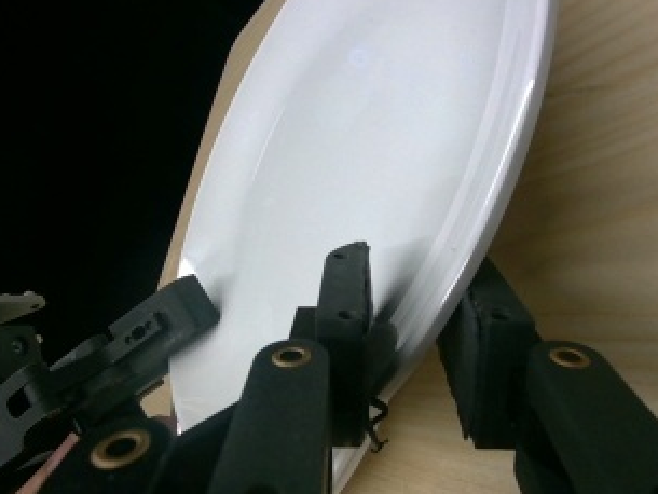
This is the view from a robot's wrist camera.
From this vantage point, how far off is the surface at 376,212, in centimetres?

approximately 16.7 centimetres

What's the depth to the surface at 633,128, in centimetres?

approximately 11.2 centimetres

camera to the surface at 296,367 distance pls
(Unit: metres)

approximately 0.066 metres

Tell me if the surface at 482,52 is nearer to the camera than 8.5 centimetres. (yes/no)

no

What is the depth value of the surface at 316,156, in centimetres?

approximately 21.7 centimetres

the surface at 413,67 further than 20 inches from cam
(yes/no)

no

